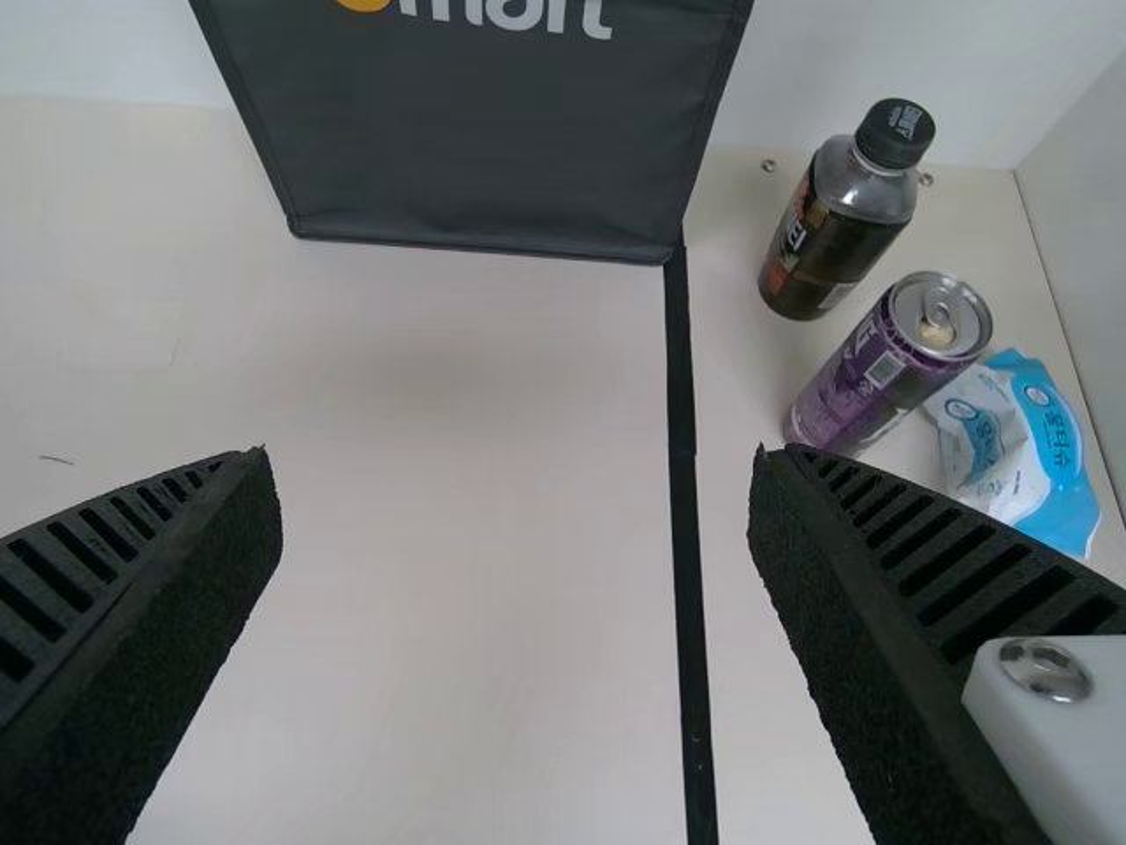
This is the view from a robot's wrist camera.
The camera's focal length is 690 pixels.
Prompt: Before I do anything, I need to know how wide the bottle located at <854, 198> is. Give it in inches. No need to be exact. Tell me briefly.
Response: In reality, the bottle located at <854, 198> is 3 inches wide.

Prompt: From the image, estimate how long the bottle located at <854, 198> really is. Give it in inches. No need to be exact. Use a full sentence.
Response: In real life, the bottle located at <854, 198> is about 7 inches long.

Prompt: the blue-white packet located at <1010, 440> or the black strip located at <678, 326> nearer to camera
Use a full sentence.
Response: Depth-wise, of the blue-white packet located at <1010, 440> and the black strip located at <678, 326>, the nearer is the blue-white packet.

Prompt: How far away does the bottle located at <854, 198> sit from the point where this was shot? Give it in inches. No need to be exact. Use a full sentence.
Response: Seen from the camera, the bottle located at <854, 198> lies at a depth of 17 inches.

